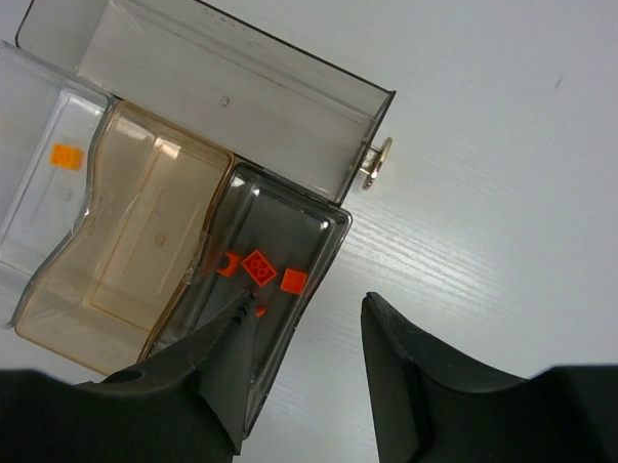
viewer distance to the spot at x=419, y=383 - 2.8 inches.
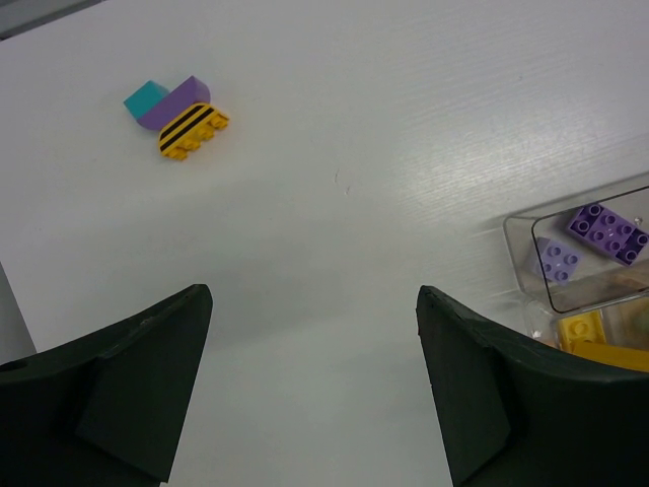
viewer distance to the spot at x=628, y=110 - 13.2 inches.
